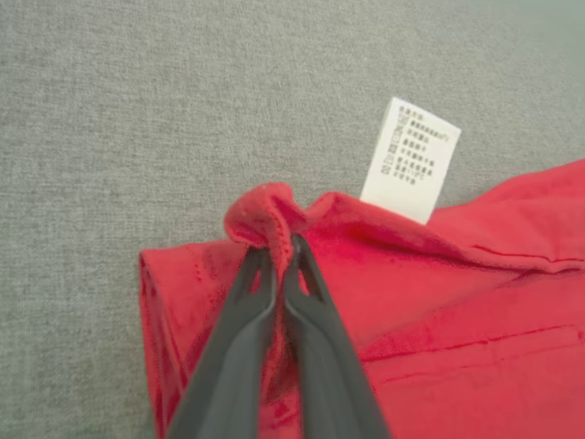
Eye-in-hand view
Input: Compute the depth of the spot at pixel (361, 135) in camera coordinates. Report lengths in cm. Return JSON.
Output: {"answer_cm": 18.1}
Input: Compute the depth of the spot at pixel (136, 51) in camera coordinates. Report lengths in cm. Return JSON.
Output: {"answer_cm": 14.8}
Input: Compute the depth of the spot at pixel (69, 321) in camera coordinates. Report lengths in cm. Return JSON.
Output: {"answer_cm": 10.2}
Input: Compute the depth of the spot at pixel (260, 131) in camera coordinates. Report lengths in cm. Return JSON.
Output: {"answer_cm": 15.7}
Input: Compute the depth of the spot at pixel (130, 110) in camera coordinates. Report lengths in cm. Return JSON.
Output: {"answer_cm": 13.6}
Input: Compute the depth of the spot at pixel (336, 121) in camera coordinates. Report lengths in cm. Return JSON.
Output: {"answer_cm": 17.9}
